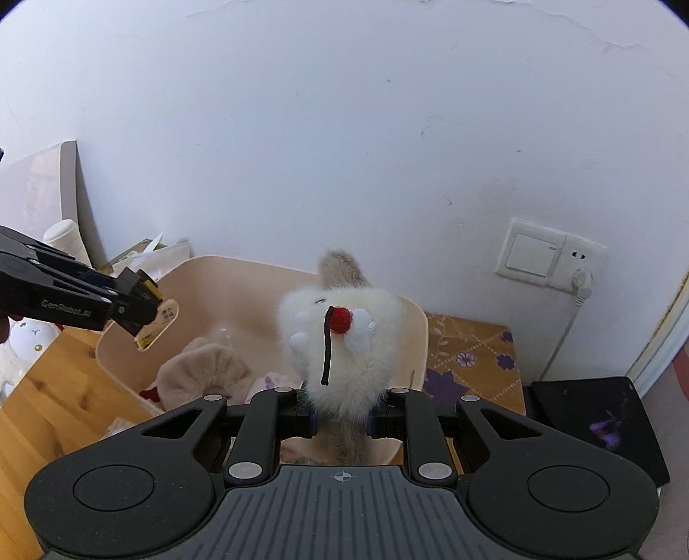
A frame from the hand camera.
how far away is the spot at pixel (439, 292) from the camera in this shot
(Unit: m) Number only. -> 0.459
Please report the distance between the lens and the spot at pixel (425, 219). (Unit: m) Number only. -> 0.400
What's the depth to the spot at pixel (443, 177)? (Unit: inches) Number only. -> 14.3
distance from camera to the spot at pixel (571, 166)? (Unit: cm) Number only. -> 30.4
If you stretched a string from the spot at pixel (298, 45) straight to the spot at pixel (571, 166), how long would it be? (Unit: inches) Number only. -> 14.4
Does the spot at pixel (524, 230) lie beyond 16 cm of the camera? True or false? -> True
